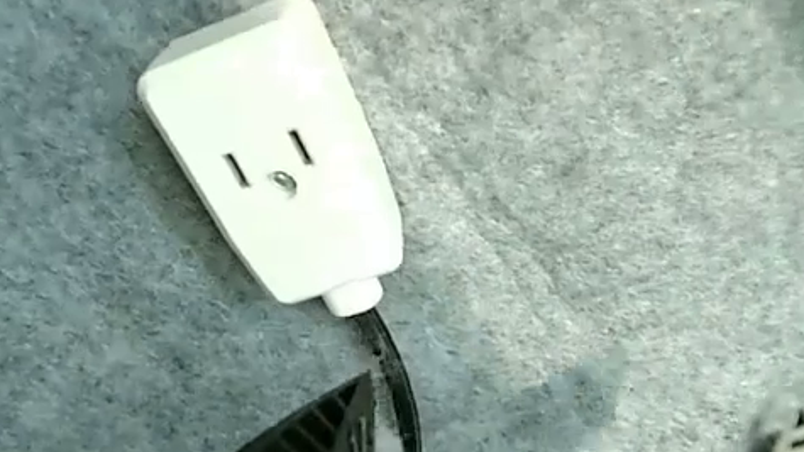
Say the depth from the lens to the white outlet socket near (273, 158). 13.0 centimetres
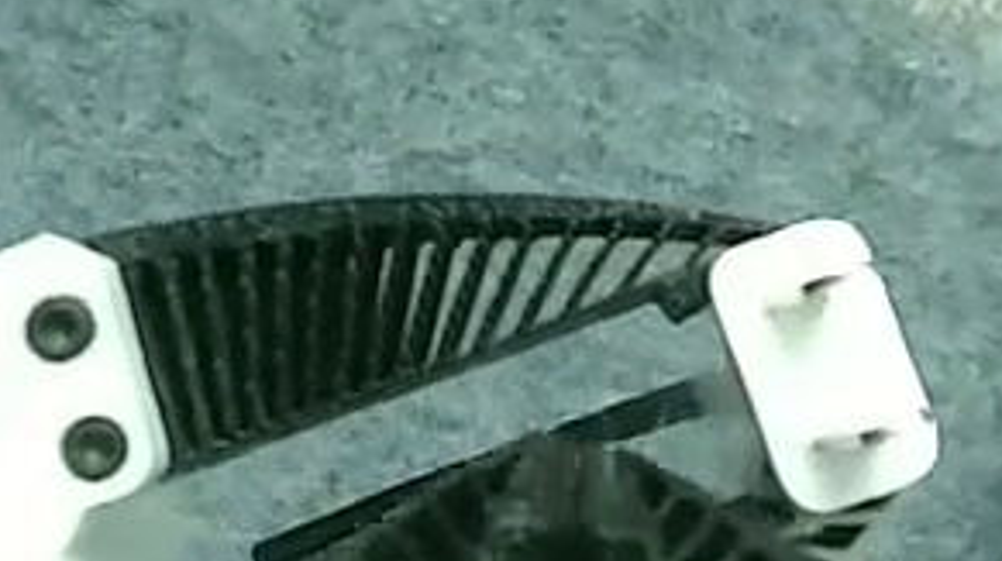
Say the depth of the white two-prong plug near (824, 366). 14.0 centimetres
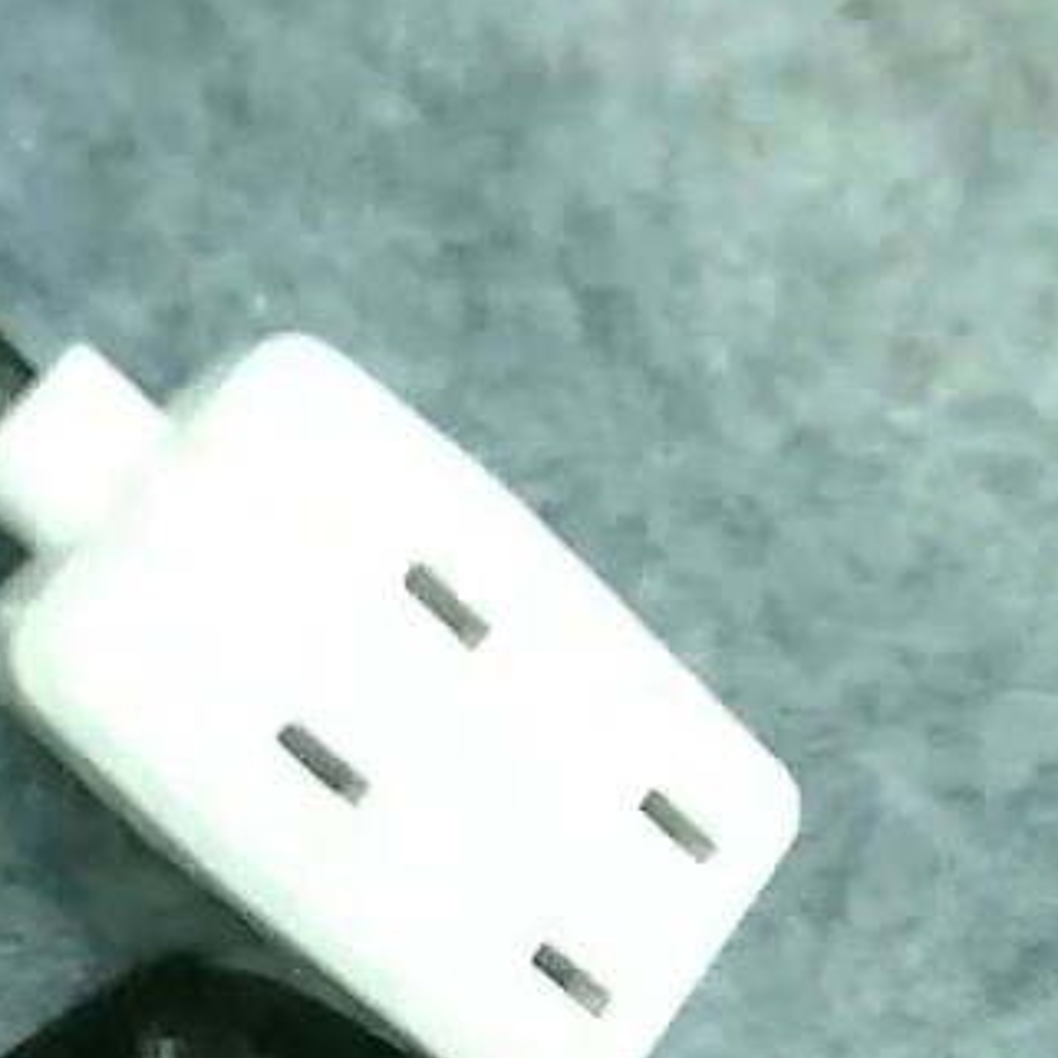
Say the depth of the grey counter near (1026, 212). 9.8 centimetres
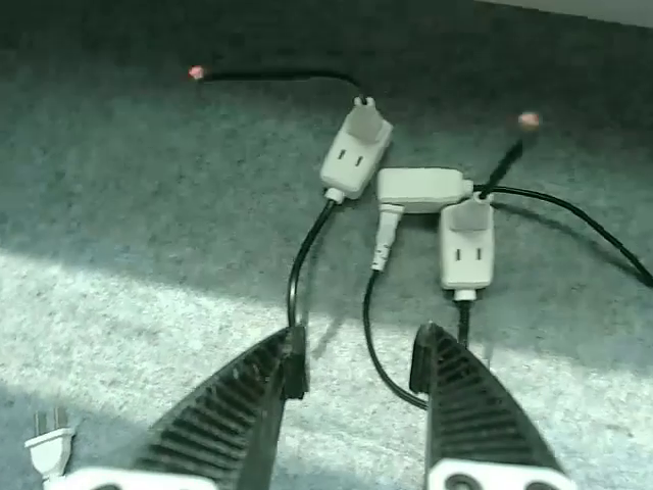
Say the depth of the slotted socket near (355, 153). 28.2 centimetres
